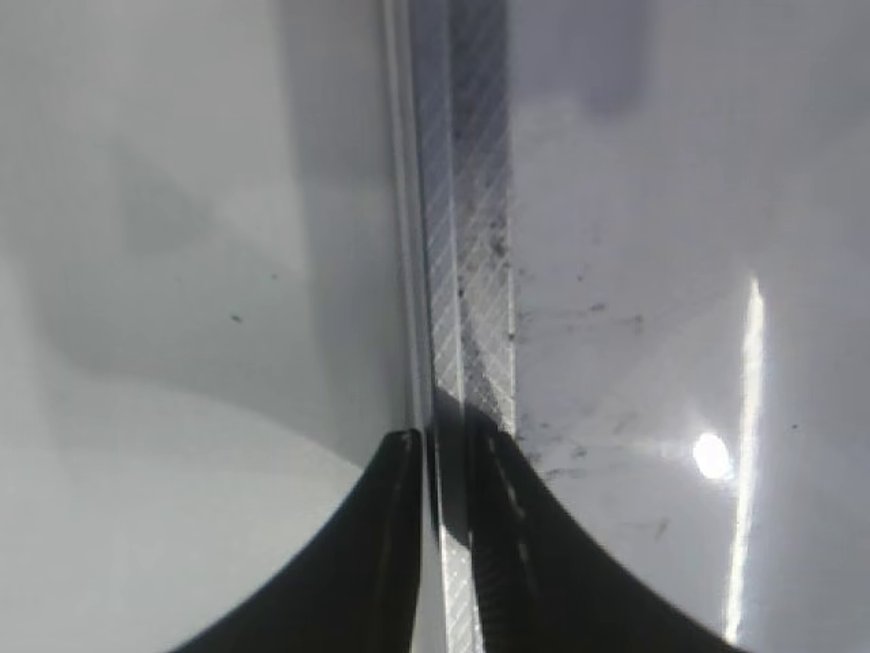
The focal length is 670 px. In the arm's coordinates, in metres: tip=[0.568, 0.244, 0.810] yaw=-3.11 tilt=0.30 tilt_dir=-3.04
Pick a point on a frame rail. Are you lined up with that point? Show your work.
Frame rail: at (462, 245)
Spot straight below the gripper: (449, 499)
Gap right in the image ≈ 0.002 m
Gap up in the image ≈ 0.046 m
Image right, in the arm's axes = (cos(yaw), sin(yaw)) = (cos(-3.11), sin(-3.11)) = (-1.000, -0.032)
Image up, in the arm's axes = (-sin(yaw), cos(yaw)) = (0.032, -1.000)
Move = gap right × image right + gap up × image up = 0.002 × (-1.000, -0.032) + 0.046 × (0.032, -1.000) = (-0.001, -0.046) m
Target = tip + move = (0.568, 0.244) + (-0.001, -0.046) = (0.567, 0.198) m
Length of the move = √((-0.001)² + (-0.046)²) = 0.046 m
Lined up (within 0.02 m)? 0.046 ≥ 0.02, so no
